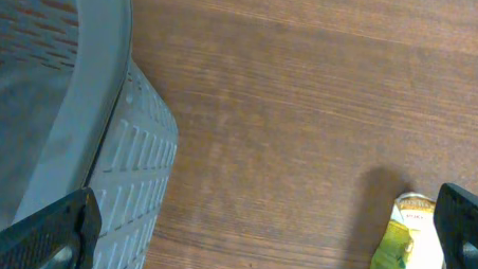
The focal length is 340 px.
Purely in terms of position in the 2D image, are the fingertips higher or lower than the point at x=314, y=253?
higher
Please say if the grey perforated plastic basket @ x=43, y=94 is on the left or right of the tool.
left
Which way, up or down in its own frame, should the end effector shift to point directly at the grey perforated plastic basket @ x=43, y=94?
down
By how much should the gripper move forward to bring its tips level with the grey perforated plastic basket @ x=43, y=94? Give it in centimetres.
27
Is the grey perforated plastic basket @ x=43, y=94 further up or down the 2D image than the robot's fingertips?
up
